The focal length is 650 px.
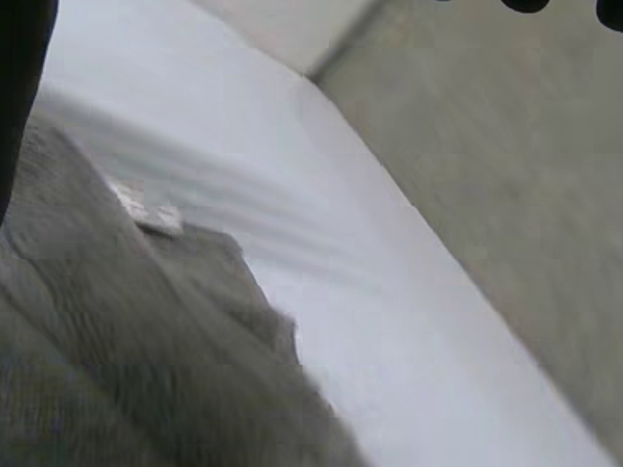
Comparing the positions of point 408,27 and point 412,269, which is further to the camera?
point 408,27

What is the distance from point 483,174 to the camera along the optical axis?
75.0 cm

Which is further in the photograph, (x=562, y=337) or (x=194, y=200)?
(x=562, y=337)

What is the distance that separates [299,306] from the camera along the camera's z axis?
0.392m

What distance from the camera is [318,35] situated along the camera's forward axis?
35.39 inches

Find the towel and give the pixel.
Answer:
(48, 464)

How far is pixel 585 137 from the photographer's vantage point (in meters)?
0.681

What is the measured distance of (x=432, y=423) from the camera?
395 mm

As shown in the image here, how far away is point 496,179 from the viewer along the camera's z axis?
2.421ft

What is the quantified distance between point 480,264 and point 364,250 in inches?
9.21

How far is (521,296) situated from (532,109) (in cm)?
21.1

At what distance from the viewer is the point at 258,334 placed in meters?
0.328

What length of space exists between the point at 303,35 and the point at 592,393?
1.886 ft

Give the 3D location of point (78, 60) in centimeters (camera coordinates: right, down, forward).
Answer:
(-15.6, -11.7, 43.8)

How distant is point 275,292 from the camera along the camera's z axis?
381mm

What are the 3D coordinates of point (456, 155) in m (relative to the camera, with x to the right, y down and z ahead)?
(0.175, -0.093, 0.780)

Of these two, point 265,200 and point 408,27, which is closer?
point 265,200

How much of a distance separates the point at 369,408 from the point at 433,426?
60mm
